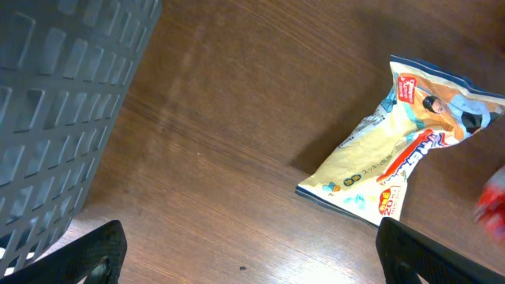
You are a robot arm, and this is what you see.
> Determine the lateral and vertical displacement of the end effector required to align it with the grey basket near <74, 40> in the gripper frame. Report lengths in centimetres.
11.0 cm left, then 6.0 cm up.
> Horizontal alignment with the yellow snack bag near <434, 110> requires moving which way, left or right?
Right.
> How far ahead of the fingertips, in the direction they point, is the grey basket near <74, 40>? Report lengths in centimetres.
9.9 cm.
